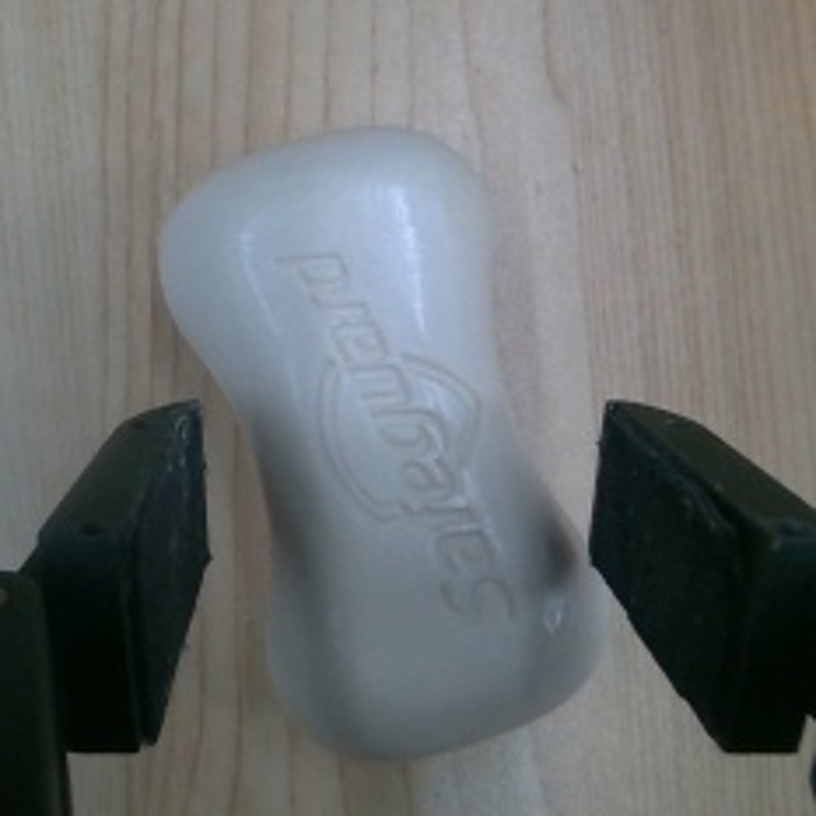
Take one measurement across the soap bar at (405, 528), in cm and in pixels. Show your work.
True span: about 8.8 cm
Edge pixels: (293, 145), (469, 743)
Apparent span = sqrt((469 - 293)^2 + (743 - 145)^2) = 623 px
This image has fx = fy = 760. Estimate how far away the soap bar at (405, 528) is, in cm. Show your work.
Distance = focal length * true span / apparent span = 760 * 8.8 / 623 = 10.7 cm
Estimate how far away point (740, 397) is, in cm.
13.7
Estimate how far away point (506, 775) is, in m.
0.130
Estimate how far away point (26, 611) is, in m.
0.064
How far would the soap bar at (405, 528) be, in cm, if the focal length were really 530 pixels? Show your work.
Distance = focal length * true span / apparent span = 530 * 8.8 / 623 = 7.5 cm
